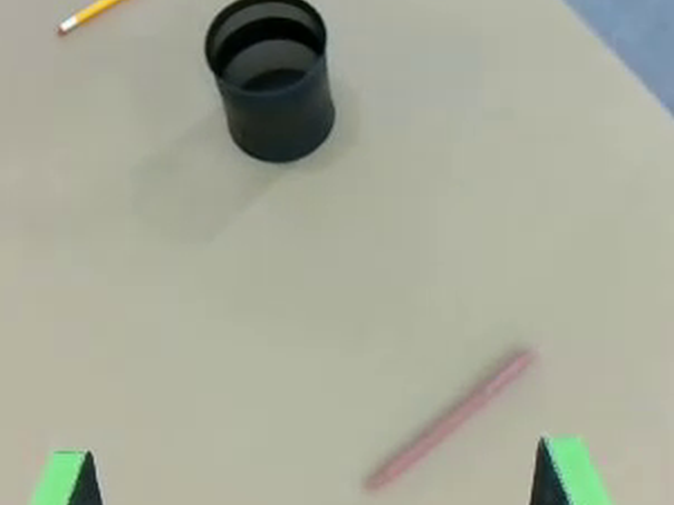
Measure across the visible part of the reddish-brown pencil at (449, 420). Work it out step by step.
True span: about 14.1 cm
Endpoints: (368, 489), (532, 351)
Apparent span = sqrt((532 - 368)^2 + (489 - 351)^2) = 214 px
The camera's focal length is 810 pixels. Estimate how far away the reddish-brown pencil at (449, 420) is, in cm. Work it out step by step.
Depth = focal length * true span / apparent span = 810 * 14.1 / 214 = 53.4 cm
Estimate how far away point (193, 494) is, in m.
0.514
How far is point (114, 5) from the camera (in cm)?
66.9
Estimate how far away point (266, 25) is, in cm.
55.9
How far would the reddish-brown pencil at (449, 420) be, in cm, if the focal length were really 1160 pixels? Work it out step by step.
Depth = focal length * true span / apparent span = 1160 * 14.1 / 214 = 76.4 cm
